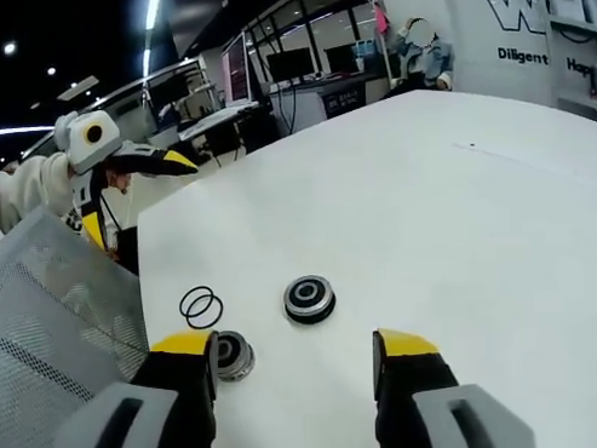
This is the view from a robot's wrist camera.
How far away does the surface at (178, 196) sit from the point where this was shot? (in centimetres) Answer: about 55.2 cm
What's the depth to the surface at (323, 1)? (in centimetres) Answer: about 277.6 cm
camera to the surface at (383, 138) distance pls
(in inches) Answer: about 20.4 in
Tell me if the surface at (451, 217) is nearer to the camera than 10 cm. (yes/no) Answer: no
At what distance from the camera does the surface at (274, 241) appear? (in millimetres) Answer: about 314 mm
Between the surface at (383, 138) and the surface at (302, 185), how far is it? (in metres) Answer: about 0.237 m
